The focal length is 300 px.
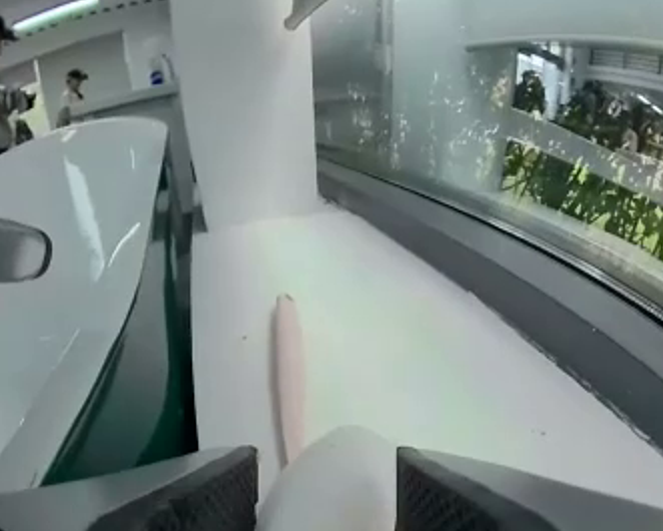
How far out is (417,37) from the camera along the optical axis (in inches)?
23.63

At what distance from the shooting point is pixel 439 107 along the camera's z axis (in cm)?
60.6

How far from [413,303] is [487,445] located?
158 mm

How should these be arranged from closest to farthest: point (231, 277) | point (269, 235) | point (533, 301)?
point (533, 301)
point (231, 277)
point (269, 235)

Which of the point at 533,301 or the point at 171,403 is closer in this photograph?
the point at 171,403

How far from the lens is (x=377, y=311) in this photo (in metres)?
0.290

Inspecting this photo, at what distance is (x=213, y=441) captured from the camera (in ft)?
0.548

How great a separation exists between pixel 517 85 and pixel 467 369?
1.732ft

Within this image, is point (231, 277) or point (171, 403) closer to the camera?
point (171, 403)

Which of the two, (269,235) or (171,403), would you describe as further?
(269,235)

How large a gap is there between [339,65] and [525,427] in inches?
39.40

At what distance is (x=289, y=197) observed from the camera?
0.536 meters

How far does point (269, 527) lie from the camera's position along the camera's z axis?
0.391ft

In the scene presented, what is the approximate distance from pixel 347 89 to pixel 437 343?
840 millimetres

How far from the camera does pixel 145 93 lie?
43.82 inches

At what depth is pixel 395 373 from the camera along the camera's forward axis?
219mm

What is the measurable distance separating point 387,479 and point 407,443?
0.092 feet

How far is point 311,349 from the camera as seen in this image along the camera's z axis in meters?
0.245

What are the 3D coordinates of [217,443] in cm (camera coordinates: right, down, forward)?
(-7.3, 11.3, 16.6)

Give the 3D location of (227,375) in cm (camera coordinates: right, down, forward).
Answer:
(-8.2, 8.6, 21.9)

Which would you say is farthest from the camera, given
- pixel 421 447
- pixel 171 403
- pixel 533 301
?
pixel 533 301

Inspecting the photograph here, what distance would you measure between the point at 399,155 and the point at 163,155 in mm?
512

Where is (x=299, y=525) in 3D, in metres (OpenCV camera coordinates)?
(-0.015, 0.131, 0.120)
